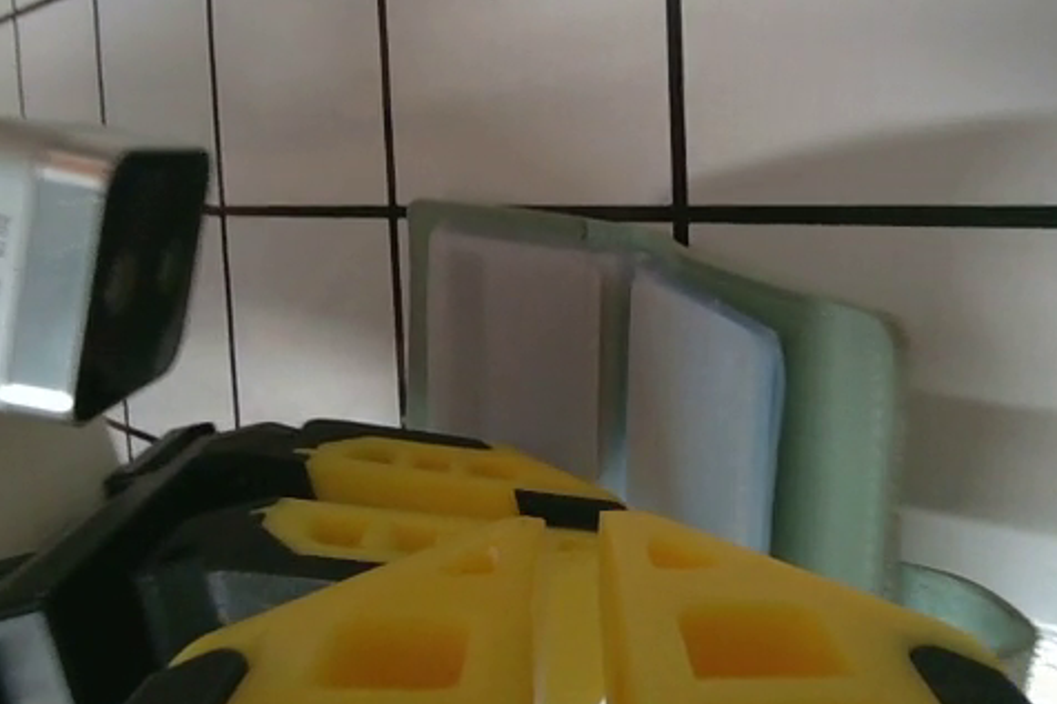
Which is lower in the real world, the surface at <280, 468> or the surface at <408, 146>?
the surface at <408, 146>
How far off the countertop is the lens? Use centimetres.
16.3 centimetres
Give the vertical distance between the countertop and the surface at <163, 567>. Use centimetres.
10.9 centimetres
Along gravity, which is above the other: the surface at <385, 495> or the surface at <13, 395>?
the surface at <13, 395>
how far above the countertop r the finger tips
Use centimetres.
9.4 centimetres
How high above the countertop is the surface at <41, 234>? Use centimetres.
11.8 centimetres
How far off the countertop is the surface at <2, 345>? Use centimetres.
12.3 centimetres
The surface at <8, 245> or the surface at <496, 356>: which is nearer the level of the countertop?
the surface at <496, 356>
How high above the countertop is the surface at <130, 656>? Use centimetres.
11.4 centimetres
